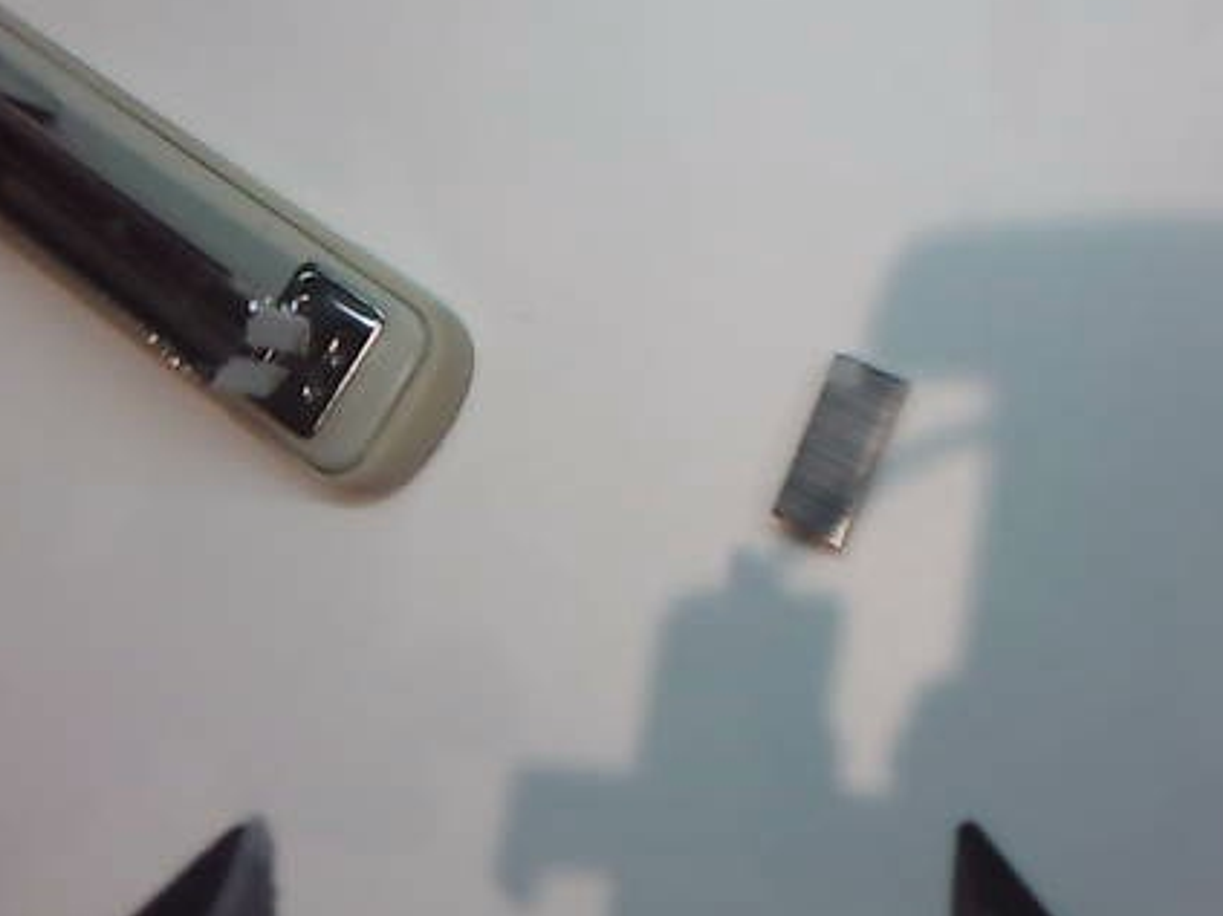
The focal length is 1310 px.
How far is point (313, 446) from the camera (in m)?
0.23
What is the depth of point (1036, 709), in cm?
20.4
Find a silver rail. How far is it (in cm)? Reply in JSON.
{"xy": [82, 218], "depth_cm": 22.8}
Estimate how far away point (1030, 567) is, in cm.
20.7
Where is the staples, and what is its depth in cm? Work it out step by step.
Position in the image: (837, 455)
Opposite edges: (801, 544), (875, 368)
Apparent span = √((875 − 801)² + (544 − 368)²) = 191 px
Actual span ≈ 3.2 cm
Depth = focal length × actual span / apparent span = 1310 × 3.2 / 191 = 21.9 cm
